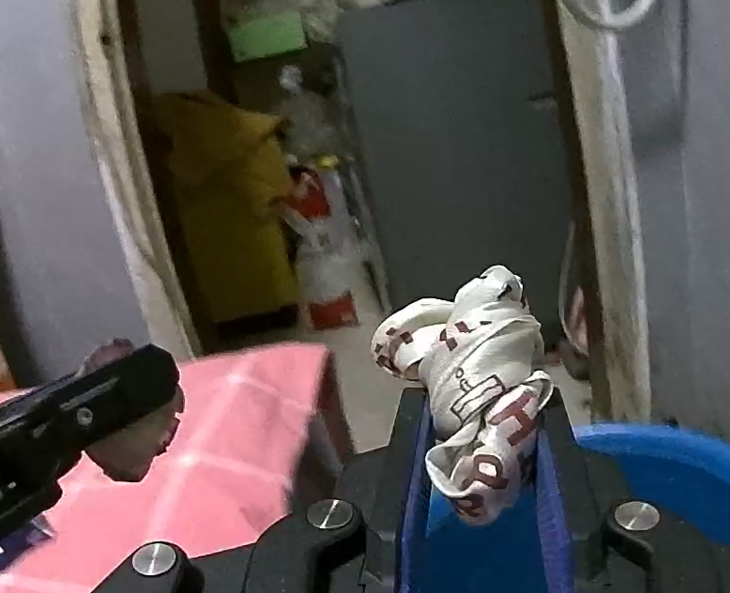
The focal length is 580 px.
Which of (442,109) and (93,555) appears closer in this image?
(93,555)

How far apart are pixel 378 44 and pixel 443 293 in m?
0.53

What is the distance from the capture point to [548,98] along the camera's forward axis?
110.8 cm

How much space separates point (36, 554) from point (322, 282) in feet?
4.88

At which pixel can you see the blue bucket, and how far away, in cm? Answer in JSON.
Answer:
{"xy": [701, 475], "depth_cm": 32.6}

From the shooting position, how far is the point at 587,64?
744 millimetres

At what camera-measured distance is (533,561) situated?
1.413ft

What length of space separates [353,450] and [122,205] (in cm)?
50.4

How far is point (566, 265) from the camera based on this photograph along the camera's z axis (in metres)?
1.21

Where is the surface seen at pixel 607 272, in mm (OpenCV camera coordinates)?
(386, -36, 865)

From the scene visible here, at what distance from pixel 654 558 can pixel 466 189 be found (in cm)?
112.9

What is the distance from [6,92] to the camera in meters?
0.72

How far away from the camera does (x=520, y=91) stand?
1.10 m

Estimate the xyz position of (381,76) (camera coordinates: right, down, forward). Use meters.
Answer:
(0.023, -0.425, 1.066)

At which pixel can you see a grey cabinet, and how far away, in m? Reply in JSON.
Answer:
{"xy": [464, 137], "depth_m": 1.120}

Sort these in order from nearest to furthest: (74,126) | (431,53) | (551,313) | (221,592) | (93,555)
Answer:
(221,592) < (93,555) < (74,126) < (431,53) < (551,313)

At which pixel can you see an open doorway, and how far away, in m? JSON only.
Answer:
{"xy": [305, 53], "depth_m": 1.686}

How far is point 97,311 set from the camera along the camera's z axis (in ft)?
2.77

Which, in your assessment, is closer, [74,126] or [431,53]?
[74,126]

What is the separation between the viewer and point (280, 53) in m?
1.76
